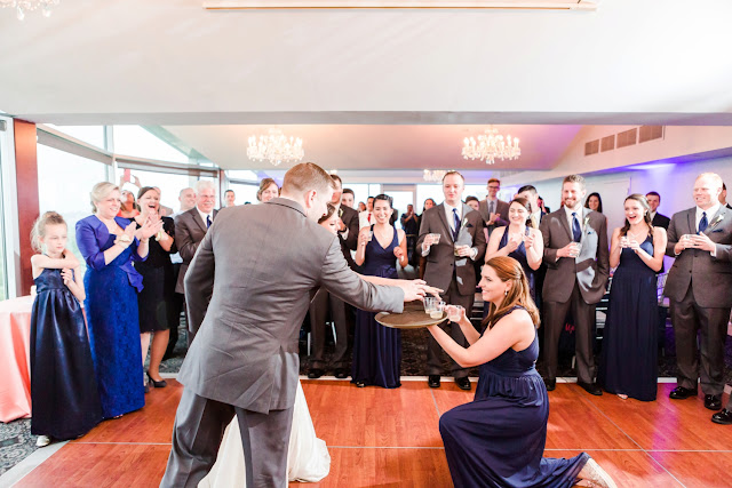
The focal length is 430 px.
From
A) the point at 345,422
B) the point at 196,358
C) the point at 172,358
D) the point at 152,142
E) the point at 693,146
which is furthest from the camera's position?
the point at 152,142

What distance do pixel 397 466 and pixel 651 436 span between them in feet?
6.06

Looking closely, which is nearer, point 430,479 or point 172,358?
point 430,479

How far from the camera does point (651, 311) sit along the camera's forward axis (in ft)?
11.7

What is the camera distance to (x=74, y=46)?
3.71m

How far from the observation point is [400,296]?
6.47 feet

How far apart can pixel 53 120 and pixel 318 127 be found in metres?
6.20

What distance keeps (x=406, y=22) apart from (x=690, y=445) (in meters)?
3.80

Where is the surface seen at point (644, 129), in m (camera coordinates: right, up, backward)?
(5.19, 2.13, -8.06)

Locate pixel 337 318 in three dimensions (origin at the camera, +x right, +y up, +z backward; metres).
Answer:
(-0.27, -0.71, -4.11)

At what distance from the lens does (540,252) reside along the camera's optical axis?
3.66 m

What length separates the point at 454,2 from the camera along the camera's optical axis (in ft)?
11.7

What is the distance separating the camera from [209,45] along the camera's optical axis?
3.76 m

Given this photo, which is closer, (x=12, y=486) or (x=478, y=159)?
(x=12, y=486)

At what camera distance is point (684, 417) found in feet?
10.8

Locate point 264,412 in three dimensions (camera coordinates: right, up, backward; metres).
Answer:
(-0.38, -0.64, -1.65)

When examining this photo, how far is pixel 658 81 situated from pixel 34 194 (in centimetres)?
585

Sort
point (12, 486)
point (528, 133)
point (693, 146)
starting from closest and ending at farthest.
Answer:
1. point (12, 486)
2. point (693, 146)
3. point (528, 133)

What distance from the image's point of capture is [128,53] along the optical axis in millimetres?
3770

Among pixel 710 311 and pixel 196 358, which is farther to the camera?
pixel 710 311

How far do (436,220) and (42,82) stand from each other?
369 centimetres

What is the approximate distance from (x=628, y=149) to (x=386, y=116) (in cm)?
678

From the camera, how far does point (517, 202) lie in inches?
142
